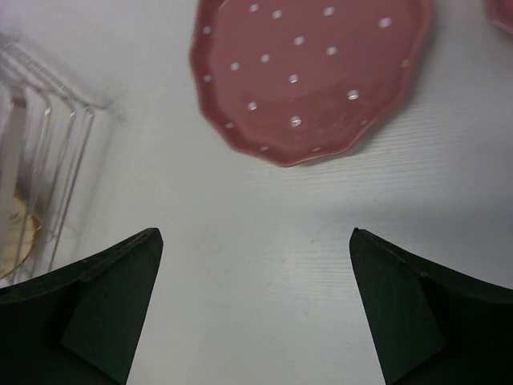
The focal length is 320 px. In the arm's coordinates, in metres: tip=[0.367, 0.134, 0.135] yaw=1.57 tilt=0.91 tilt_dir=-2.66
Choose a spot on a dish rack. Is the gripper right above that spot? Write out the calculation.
Dish rack: at (50, 124)
Spot straight below the gripper: (336, 205)
Gap right in the picture ≈ -0.410 m
Gap up in the picture ≈ 0.095 m
Picture right, in the arm's axes = (cos(yaw), sin(yaw)) = (cos(1.57), sin(1.57)) = (0.001, 1.000)
Picture up, in the arm's axes = (-sin(yaw), cos(yaw)) = (-1.000, 0.001)
Move = gap right · picture right + gap up · picture up = -0.410 · (0.001, 1.000) + 0.095 · (-1.000, 0.001) = (-0.095, -0.410) m
Goal = tip + move = (0.367, 0.134) + (-0.095, -0.410) = (0.272, -0.276) m
Length of the move = √((-0.095)² + (-0.410)²) = 0.421 m
Lined up (within 0.02 m)? 0.421 ≥ 0.02, so no
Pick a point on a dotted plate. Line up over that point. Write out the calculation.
Dotted plate: at (296, 76)
Spot straight below the gripper: (336, 205)
Gap right in the picture ≈ -0.030 m
Gap up in the picture ≈ 0.105 m
Picture right, in the arm's axes = (cos(yaw), sin(yaw)) = (cos(1.57), sin(1.57)) = (0.001, 1.000)
Picture up, in the arm's axes = (-sin(yaw), cos(yaw)) = (-1.000, 0.001)
Move = gap right · picture right + gap up · picture up = -0.030 · (0.001, 1.000) + 0.105 · (-1.000, 0.001) = (-0.105, -0.030) m
Goal = tip + move = (0.367, 0.134) + (-0.105, -0.030) = (0.262, 0.104) m
Length of the move = √((-0.105)² + (-0.030)²) = 0.109 m
Lined up already (within 0.02 m)? 0.109 ≥ 0.02, so no
